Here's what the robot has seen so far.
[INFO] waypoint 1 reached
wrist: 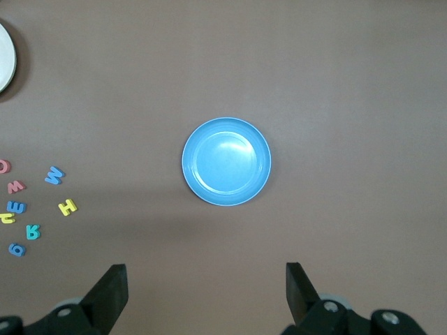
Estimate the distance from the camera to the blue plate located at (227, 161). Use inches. I'd estimate 24.4 inches.
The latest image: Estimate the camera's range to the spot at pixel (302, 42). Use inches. 24.0 inches.
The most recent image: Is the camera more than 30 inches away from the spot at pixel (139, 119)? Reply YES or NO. NO
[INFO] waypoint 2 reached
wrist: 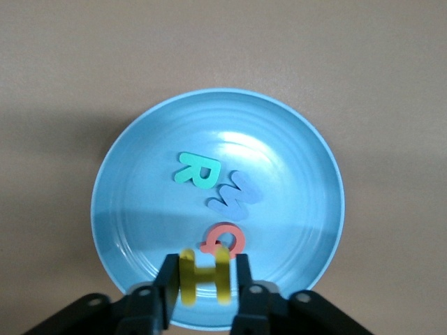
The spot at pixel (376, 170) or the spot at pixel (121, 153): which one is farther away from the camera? The spot at pixel (376, 170) is more distant.
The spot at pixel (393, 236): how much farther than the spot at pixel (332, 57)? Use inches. That's about 1.3 inches.
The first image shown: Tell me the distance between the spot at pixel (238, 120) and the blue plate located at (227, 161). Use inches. approx 3.7 inches
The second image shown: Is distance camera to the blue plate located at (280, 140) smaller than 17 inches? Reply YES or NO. YES
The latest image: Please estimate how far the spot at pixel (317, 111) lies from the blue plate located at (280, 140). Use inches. approx 1.7 inches
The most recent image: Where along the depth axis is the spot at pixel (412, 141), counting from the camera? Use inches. Somewhere near 9.5 inches.
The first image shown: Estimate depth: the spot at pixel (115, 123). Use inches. I'd estimate 24.3 inches.
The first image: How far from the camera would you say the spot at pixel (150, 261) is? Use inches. 25.1 inches, roughly.
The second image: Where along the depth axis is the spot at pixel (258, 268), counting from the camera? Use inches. Its depth is about 9.5 inches.
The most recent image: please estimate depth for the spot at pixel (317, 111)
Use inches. 9.0 inches.
